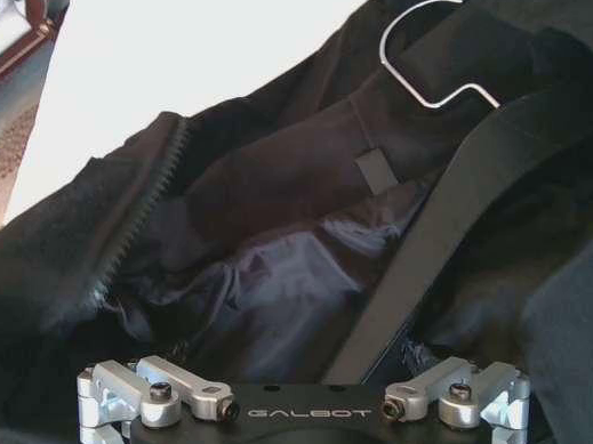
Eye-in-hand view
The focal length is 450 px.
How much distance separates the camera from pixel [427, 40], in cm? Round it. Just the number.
25
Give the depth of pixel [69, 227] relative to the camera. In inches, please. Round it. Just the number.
7
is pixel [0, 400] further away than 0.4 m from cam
No.
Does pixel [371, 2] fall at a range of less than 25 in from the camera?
Yes.
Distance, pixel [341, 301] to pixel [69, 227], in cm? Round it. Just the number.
13
